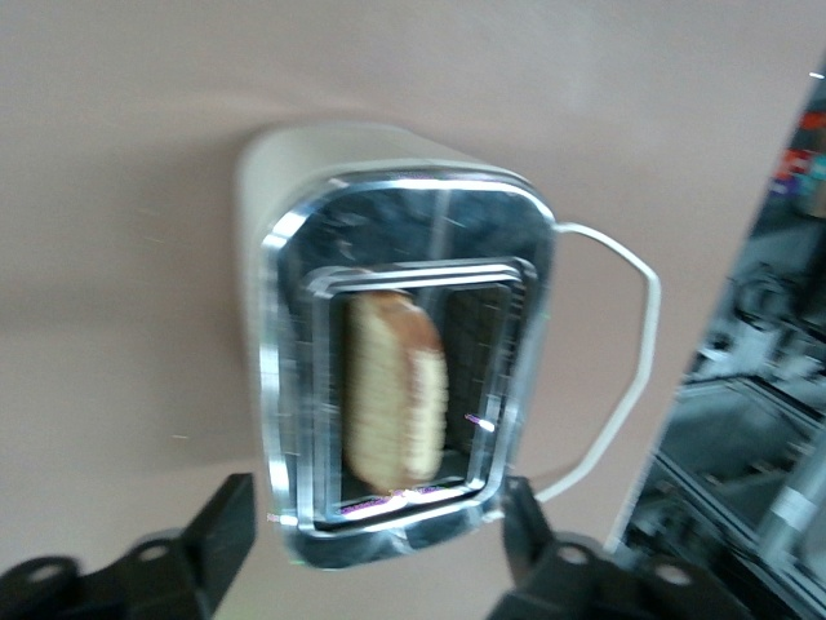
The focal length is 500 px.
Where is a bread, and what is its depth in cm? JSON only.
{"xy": [396, 371], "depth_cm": 22.3}
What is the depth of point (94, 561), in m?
0.446
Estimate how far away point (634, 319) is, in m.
0.586
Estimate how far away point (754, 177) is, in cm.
56.0
